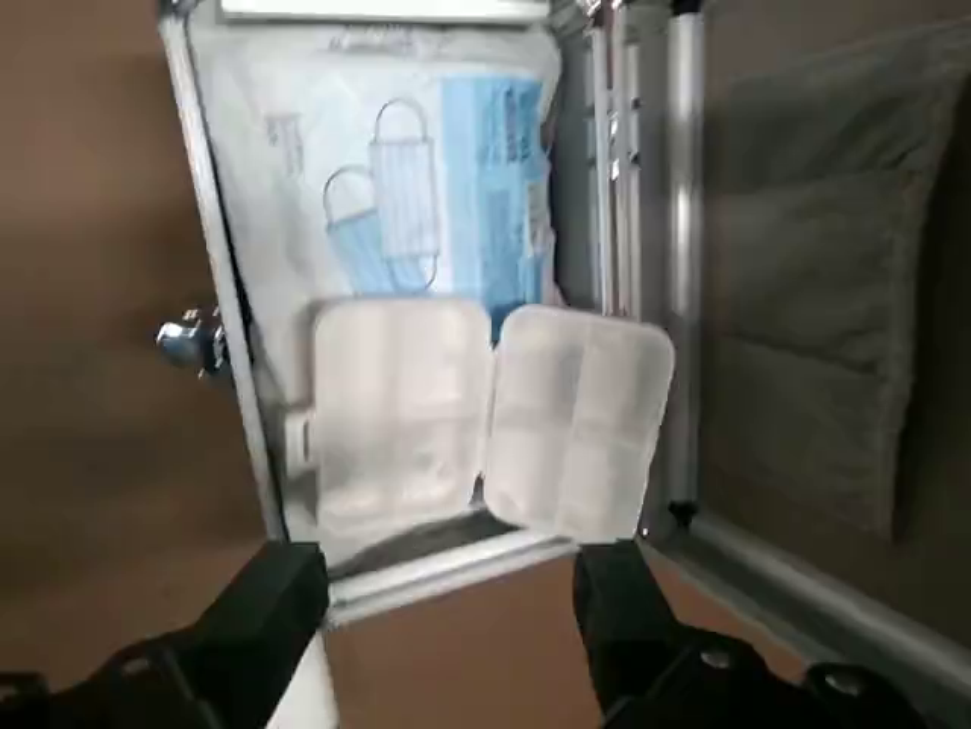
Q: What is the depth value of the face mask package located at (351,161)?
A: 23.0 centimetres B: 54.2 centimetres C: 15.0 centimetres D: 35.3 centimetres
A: A: 23.0 centimetres
